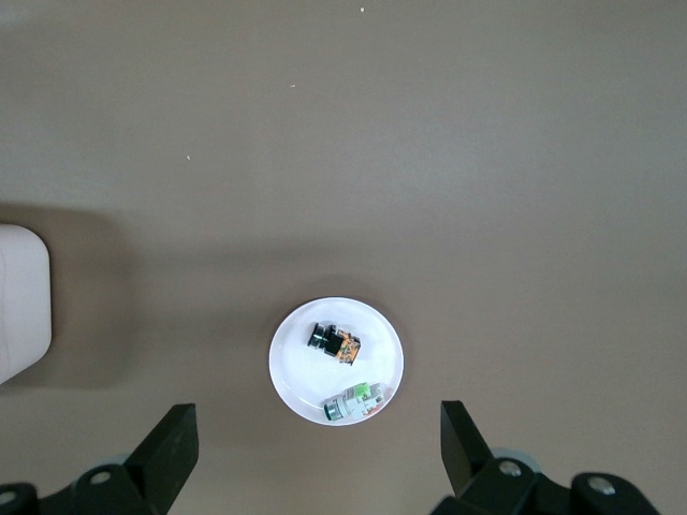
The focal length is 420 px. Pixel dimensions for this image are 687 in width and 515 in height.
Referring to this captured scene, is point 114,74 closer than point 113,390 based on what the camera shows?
Yes

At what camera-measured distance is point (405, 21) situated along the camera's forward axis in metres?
0.523

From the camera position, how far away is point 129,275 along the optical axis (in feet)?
1.866

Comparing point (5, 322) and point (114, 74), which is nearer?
point (5, 322)

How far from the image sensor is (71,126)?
21.38 inches

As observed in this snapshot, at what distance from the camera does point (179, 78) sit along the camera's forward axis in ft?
1.753

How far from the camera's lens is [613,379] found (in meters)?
0.584

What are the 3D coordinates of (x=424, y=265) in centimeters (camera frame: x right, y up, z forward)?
(10.7, -0.9, 56.5)

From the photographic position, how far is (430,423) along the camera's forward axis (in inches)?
23.43

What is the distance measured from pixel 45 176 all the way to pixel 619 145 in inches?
30.07

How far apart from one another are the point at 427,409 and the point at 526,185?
0.339 meters

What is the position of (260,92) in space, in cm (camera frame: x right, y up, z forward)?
(-11.1, 21.6, 53.6)

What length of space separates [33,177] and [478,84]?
1.971ft

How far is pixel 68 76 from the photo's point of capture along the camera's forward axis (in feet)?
1.756

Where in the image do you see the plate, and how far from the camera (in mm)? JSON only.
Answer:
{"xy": [302, 370], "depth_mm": 586}

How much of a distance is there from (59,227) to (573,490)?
2.127ft

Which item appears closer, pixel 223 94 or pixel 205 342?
pixel 223 94

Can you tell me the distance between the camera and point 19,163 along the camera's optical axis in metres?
0.549
